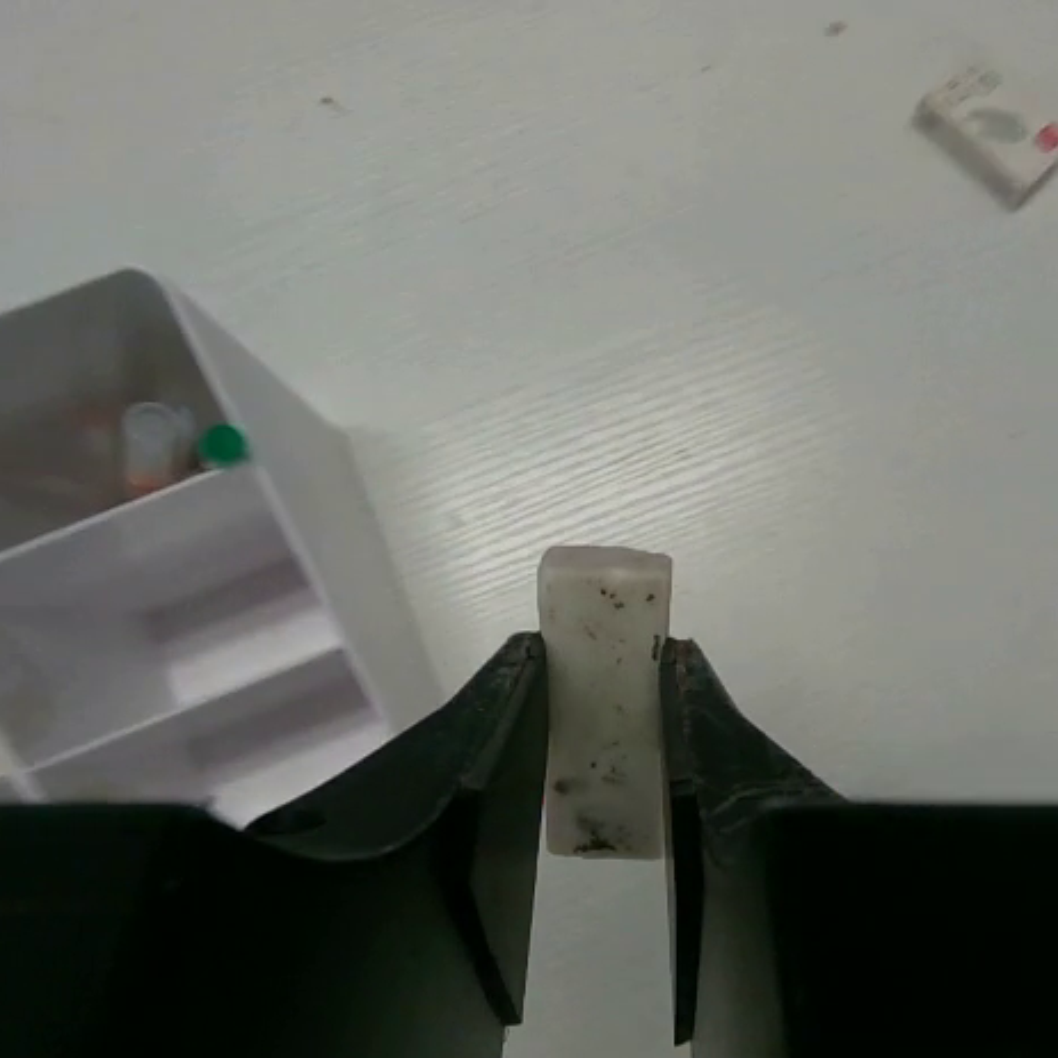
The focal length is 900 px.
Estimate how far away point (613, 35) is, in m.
0.36
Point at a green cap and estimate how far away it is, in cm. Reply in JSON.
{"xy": [222, 444], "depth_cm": 21.9}
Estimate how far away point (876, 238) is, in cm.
35.3
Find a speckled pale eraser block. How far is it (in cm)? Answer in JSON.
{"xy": [602, 595], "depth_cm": 13.7}
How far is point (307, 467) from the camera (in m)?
0.28
